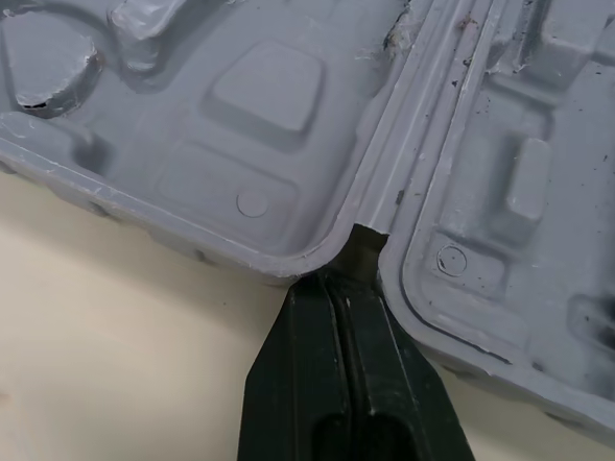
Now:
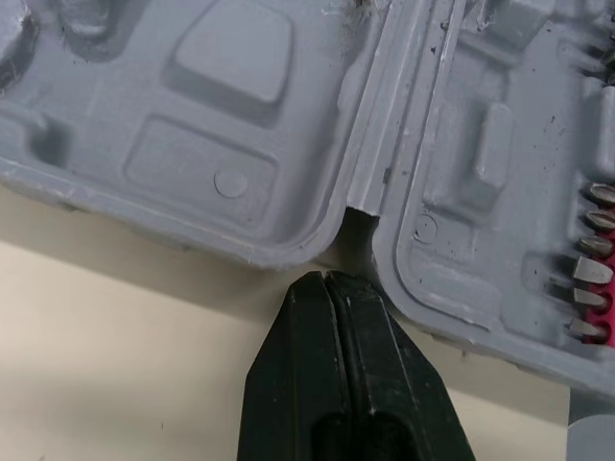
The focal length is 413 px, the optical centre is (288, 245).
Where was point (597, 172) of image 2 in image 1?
out of view
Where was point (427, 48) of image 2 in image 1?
moved
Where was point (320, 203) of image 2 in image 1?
moved
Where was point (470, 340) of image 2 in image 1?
moved
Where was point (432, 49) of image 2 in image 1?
moved
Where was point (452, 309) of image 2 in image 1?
moved
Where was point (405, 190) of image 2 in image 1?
moved
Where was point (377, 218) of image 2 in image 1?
moved
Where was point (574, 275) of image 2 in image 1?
out of view
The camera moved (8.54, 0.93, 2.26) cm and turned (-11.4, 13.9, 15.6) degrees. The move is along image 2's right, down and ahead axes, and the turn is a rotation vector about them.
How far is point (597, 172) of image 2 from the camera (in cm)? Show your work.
Match in image 1: out of view, so can't triangulate
Depth by eye ≈ 11.4 cm
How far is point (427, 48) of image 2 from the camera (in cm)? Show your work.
Match in image 1: it moved, so can't triangulate
Depth by eye ≈ 9.9 cm
